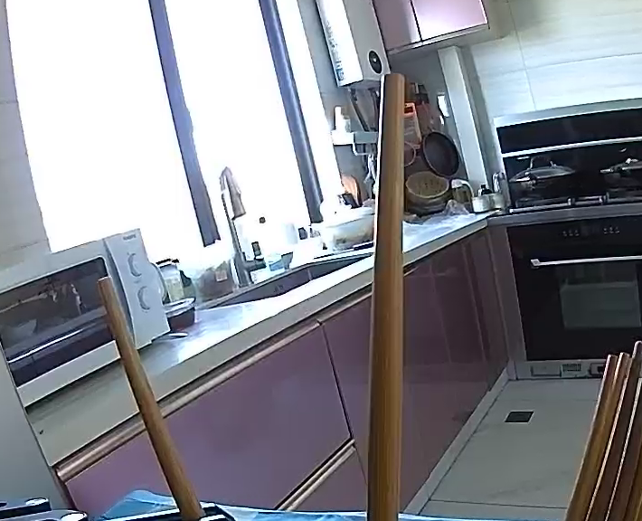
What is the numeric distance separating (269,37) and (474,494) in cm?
212.2

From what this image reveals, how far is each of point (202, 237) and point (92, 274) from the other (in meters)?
0.933

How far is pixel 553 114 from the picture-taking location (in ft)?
8.122

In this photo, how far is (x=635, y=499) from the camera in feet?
0.555

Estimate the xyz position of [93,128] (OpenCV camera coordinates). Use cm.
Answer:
(-70.1, -44.4, 161.2)

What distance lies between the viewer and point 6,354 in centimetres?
84.0

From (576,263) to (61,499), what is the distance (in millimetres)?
2131

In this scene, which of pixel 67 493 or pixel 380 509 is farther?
pixel 67 493

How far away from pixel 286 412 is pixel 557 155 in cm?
192.0

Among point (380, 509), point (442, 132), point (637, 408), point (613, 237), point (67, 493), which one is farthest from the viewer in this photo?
point (442, 132)

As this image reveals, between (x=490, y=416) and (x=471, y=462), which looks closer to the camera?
(x=471, y=462)

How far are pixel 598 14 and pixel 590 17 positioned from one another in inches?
1.90

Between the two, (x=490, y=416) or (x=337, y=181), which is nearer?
(x=490, y=416)

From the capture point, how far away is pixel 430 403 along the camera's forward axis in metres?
1.701

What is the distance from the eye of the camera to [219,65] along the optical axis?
7.113 feet

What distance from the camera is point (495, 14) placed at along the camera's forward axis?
2615 mm

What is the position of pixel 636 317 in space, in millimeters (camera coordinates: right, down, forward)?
(1318, 179, 2070)

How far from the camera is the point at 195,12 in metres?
2.080

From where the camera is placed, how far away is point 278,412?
1080 millimetres

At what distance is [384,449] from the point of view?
3.98 inches

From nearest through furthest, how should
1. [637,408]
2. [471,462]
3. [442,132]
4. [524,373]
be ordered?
[637,408] < [471,462] < [524,373] < [442,132]

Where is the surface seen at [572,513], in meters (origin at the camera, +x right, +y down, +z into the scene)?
(0.097, 0.093, 0.181)

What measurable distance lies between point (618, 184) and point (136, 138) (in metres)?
1.886
